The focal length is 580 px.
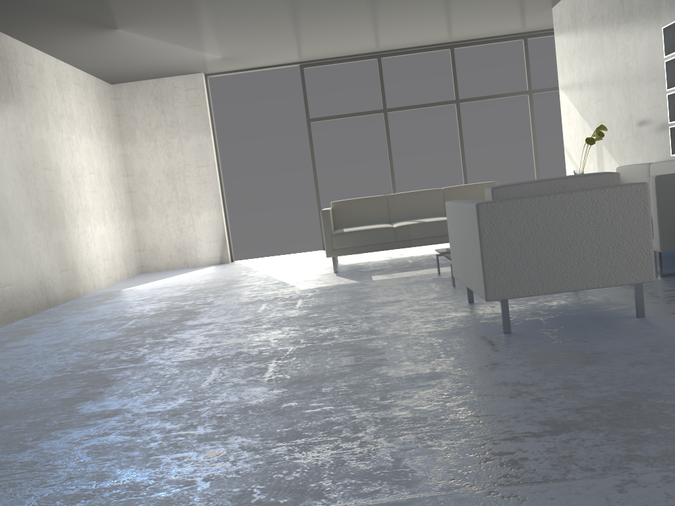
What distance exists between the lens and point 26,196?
5238 mm

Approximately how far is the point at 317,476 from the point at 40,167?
511 centimetres

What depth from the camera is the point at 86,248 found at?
20.6 feet

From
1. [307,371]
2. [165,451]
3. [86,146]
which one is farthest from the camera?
[86,146]

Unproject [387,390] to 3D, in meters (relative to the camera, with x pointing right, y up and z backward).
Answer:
(0.18, -0.48, -2.06)

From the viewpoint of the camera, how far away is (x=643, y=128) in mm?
4959

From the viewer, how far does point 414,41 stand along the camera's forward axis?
730 cm

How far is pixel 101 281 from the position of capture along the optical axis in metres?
6.57

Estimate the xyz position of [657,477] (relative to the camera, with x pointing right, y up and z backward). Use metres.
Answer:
(0.70, -0.49, -1.28)

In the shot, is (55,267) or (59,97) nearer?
(55,267)

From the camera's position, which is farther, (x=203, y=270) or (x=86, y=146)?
(x=203, y=270)

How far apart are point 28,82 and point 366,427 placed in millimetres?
5265

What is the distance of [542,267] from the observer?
8.38 ft

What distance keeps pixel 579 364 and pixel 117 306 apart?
159 inches

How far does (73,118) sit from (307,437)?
577 cm

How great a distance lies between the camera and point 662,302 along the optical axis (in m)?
2.81

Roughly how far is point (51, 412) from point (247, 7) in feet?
13.7

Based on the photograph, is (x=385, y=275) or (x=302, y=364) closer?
(x=302, y=364)

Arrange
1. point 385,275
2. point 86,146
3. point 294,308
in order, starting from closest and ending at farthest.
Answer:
point 294,308, point 385,275, point 86,146

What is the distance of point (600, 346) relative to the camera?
2.25 meters

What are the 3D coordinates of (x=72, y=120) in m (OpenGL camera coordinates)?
(-2.88, 1.44, -6.34)

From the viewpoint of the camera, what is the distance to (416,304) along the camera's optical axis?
349cm

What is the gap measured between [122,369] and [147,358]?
0.18 metres
